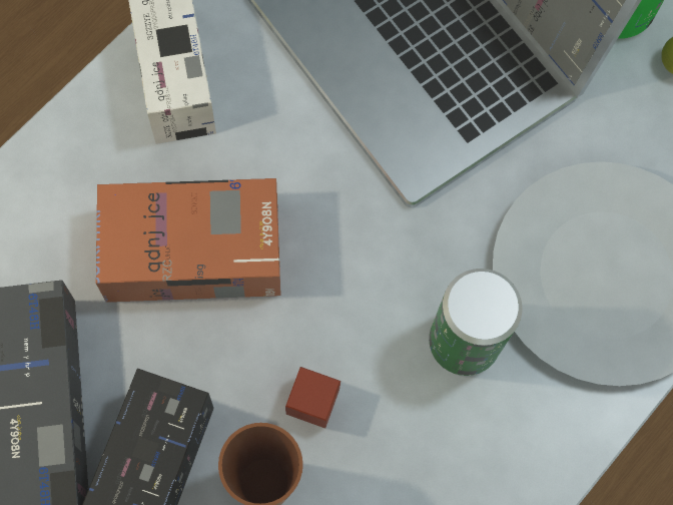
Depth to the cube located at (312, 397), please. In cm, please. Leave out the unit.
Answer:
107.6
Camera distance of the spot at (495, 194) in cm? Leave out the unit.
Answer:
118.2
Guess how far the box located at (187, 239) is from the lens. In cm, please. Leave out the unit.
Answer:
109.4
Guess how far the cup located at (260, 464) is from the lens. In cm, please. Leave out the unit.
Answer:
109.0
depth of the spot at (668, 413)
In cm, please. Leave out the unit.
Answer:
186.5
